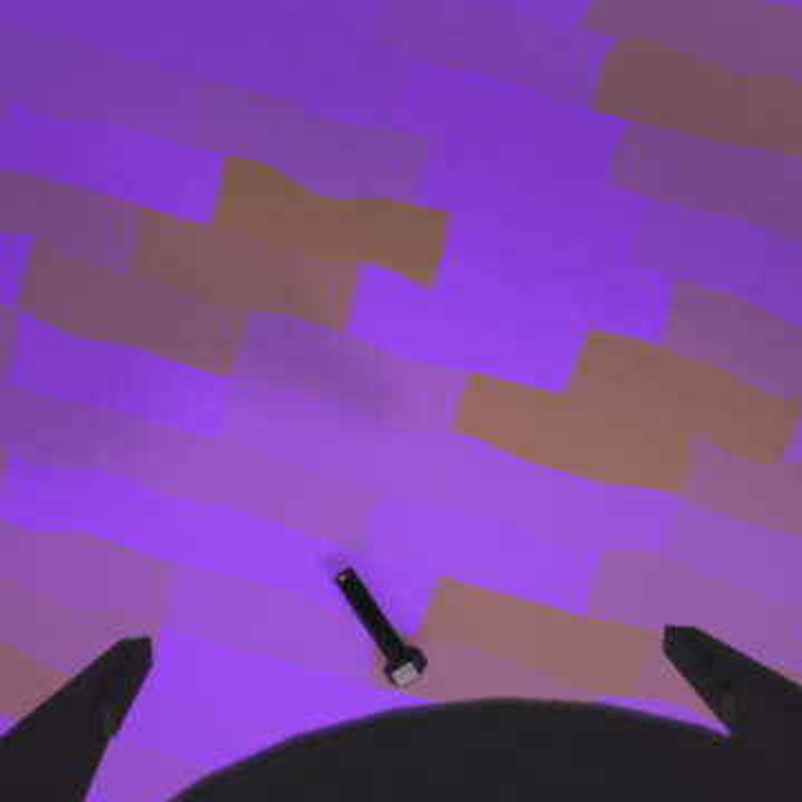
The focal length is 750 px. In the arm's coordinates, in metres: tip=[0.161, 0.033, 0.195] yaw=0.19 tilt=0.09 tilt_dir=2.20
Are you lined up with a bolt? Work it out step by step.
Bolt: at (382, 631)
Where the gripper would land: (396, 521)
Gap right in the image ≈ -0.005 m
Gap up in the image ≈ -0.034 m
Image right, in the arm's axes = (cos(yaw), sin(yaw)) = (cos(0.19), sin(0.19)) = (0.982, 0.189)
Image up, in the arm's axes = (-sin(yaw), cos(yaw)) = (-0.189, 0.982)
Move = gap right * image right + gap up * image up = -0.005 * (0.982, 0.189) + (-0.034) * (-0.189, 0.982) = (0.002, -0.034) m
Target = tip + move = (0.161, 0.033) + (0.002, -0.034) = (0.163, -0.001) m
Length of the move = sqrt(0.002^2 + (-0.034)^2) = 0.034 m
Lined up (within 0.02 m)? 0.034 >= 0.02, so no
